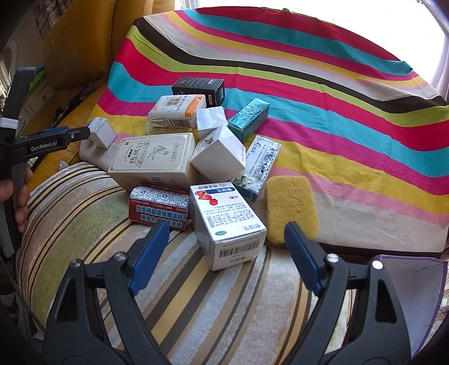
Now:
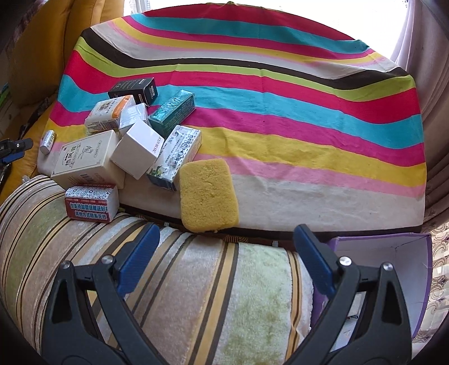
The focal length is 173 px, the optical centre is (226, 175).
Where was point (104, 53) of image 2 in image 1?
[158, 45]
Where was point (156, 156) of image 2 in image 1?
[244, 166]
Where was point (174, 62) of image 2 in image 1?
[234, 65]
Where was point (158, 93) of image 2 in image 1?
[225, 95]
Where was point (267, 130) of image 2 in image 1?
[333, 150]
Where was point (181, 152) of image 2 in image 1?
[265, 164]
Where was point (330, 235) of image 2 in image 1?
[375, 252]
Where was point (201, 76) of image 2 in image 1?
[266, 84]
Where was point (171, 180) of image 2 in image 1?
[257, 191]
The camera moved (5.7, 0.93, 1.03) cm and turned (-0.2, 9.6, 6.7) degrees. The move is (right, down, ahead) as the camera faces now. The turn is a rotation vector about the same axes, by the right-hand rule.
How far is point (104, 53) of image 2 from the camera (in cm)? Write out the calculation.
Same point in image 1: (158, 45)
Lens distortion: too large to triangulate
Estimated depth ≈ 28.3 cm
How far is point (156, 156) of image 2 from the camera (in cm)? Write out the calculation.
Same point in image 1: (244, 166)
Lens distortion: too large to triangulate
Estimated depth ≈ 15.9 cm
